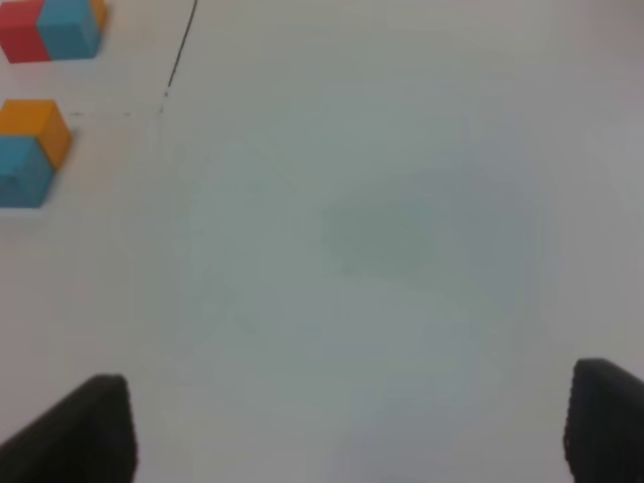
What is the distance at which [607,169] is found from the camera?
0.415 metres

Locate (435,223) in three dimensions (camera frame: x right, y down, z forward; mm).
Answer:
(74, -14, 390)

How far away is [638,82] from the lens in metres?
0.470

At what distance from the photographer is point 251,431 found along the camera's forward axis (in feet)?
1.020

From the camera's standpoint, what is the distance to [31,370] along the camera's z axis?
1.102ft

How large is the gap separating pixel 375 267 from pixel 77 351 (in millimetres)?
178

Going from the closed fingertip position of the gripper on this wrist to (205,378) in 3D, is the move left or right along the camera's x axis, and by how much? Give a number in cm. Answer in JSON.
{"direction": "left", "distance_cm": 6.6}

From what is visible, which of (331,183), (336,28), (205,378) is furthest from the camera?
(336,28)

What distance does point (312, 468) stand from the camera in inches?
11.76

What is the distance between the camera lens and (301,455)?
30.3cm

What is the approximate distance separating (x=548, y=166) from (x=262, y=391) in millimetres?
248

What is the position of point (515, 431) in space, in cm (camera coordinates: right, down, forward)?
(9.8, 9.3, 30.7)

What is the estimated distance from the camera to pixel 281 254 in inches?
14.94

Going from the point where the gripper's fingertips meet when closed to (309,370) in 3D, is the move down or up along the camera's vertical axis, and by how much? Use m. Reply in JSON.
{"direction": "down", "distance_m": 0.038}

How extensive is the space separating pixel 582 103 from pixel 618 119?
2.8 cm

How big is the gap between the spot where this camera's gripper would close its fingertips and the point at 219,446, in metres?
0.207

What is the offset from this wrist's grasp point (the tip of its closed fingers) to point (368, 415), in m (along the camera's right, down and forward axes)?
(0.021, 0.057, 0.194)

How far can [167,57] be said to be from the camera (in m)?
0.507

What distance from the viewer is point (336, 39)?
1.693ft

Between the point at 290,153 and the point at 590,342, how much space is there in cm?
22.9

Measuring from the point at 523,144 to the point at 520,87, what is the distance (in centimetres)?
6.4

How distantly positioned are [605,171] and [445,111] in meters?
0.119

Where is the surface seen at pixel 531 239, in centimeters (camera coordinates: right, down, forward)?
(13.2, -0.3, 38.0)

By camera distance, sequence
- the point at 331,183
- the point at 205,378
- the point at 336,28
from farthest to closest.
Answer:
the point at 336,28 > the point at 331,183 > the point at 205,378

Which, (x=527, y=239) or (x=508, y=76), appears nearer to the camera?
(x=527, y=239)

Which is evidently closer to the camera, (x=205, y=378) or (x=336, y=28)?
(x=205, y=378)
